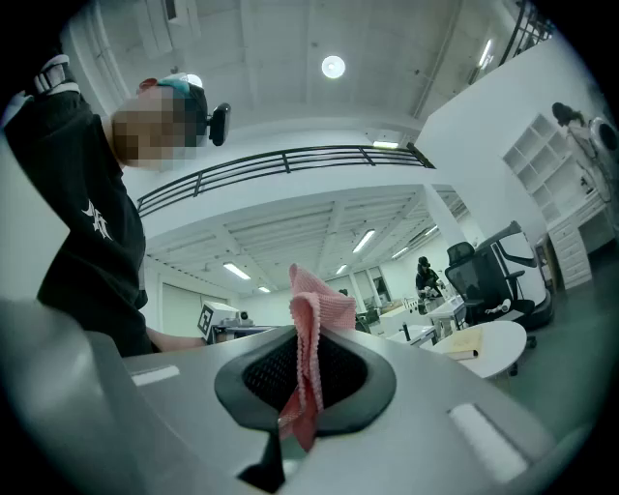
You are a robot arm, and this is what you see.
Question: Which is closest to the camera between pixel (323, 211) and pixel (249, 264)?
Answer: pixel (323, 211)

Question: Can you tell how far pixel (437, 247) is from the camera (meters)? A rough figure will do. Digits only.
Answer: 4.8

Question: Distance to pixel (264, 247) exceeds distance to pixel (314, 207) by how much (meters)? A rough figure will do. Digits only.
Answer: 0.8

